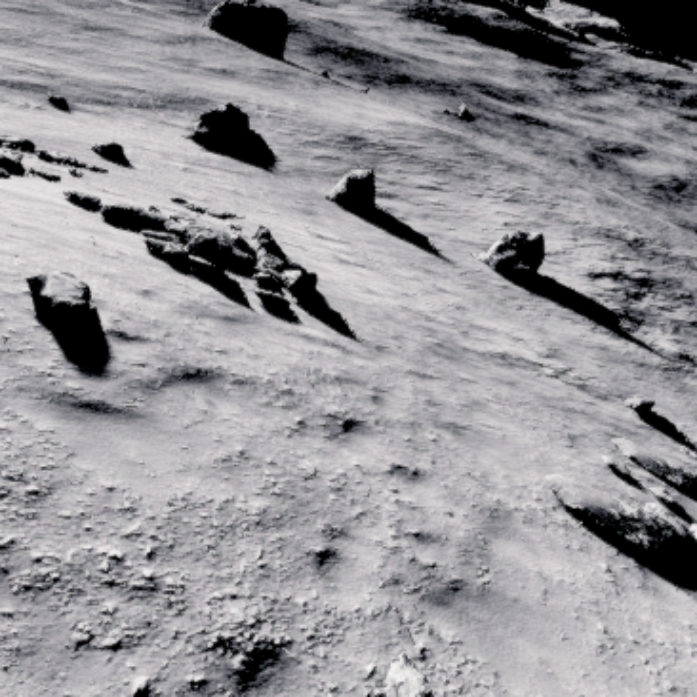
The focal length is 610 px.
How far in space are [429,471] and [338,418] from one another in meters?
1.39

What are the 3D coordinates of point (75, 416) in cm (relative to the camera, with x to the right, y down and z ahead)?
(-275, 66, 597)

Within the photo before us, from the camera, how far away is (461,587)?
6.26m

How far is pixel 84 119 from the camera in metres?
33.6

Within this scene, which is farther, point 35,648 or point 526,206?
point 526,206

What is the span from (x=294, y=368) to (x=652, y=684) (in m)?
5.71

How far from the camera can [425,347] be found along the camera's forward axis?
14.2 m

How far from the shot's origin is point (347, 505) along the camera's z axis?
666 cm

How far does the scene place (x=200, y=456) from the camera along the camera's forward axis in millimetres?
6286

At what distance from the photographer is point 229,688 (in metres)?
4.24

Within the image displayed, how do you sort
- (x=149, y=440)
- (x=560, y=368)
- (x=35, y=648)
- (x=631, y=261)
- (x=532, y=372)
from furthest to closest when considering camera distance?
(x=631, y=261), (x=560, y=368), (x=532, y=372), (x=149, y=440), (x=35, y=648)

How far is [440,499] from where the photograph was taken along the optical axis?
7.64 meters

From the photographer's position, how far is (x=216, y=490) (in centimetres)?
591

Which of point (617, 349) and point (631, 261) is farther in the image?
point (631, 261)

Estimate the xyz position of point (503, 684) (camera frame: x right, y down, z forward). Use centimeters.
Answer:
(126, 275, 537)

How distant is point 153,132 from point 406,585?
3531cm

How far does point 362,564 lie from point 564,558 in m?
2.97

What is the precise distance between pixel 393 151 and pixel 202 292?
1567 inches

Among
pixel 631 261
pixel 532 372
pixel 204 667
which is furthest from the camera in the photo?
pixel 631 261

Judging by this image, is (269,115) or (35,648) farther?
(269,115)

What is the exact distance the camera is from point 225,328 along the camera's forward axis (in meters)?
9.83

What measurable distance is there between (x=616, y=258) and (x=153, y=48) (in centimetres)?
5093

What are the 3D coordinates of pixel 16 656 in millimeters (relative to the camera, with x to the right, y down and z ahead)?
(-2050, 1874, 3744)
